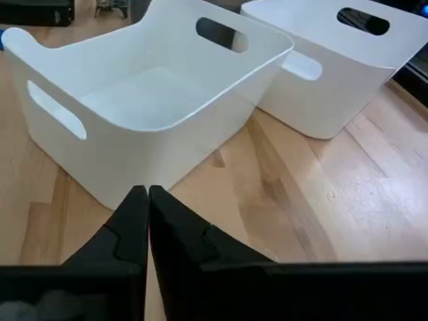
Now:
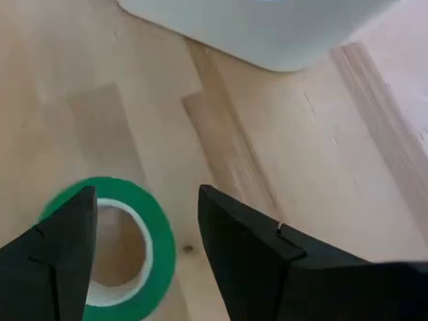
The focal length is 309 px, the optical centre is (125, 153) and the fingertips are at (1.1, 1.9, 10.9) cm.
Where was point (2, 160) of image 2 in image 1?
out of view
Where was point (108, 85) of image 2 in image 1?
out of view
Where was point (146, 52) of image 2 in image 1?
[28, 166]
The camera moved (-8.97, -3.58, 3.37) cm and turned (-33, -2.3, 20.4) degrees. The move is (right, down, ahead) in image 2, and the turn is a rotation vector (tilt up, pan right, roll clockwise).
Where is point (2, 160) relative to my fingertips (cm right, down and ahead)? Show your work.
Same point in image 1: out of view, so can't triangulate
Estimated depth ≈ 16.5 cm
Right of the camera = (x − centre x) × depth / focal length = (2 − 125) × 16.5 / 309 = -6.6 cm
Down from the camera = (y − centre y) × depth / focal length = (160 − 153) × 16.5 / 309 = 0.4 cm
Offset = (right, down, depth) − fingertips = (-6.6, 0.4, 16.5) − (1.1, 1.9, 10.9) = (-7.7, -1.5, 5.6) cm
If I closed now, would that point be between the fingertips? no
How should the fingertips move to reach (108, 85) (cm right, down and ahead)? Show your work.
Same point in image 1: out of view, so can't triangulate
Estimated depth ≈ 16.9 cm
Right of the camera = (x − centre x) × depth / focal length = (108 − 125) × 16.9 / 309 = -0.9 cm
Down from the camera = (y − centre y) × depth / focal length = (85 − 153) × 16.9 / 309 = -3.7 cm
Offset = (right, down, depth) − fingertips = (-0.9, -3.7, 16.9) − (1.1, 1.9, 10.9) = (-2.0, -5.6, 6.0) cm
If I closed now, would that point be between the fingertips? no
